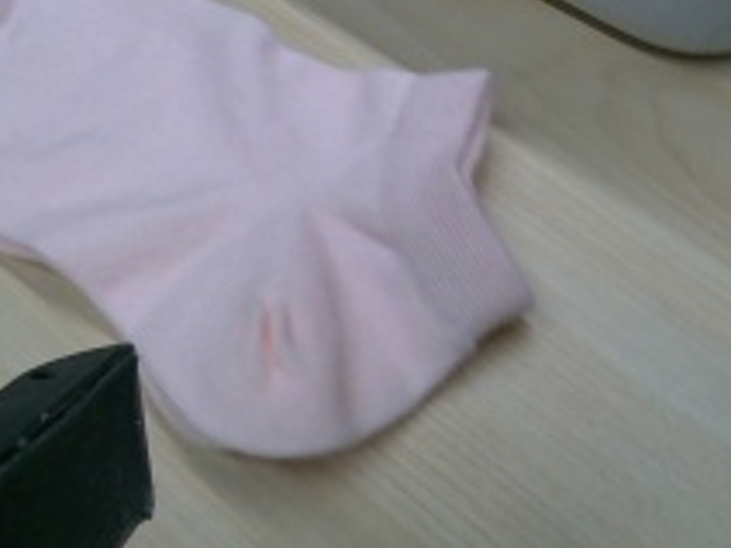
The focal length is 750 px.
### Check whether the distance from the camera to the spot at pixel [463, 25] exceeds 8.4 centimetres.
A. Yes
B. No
A. Yes

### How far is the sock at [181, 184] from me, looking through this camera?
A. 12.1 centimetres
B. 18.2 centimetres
B. 18.2 centimetres

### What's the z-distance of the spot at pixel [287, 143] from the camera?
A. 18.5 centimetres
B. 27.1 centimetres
A. 18.5 centimetres

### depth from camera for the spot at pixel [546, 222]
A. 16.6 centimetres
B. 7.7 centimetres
A. 16.6 centimetres

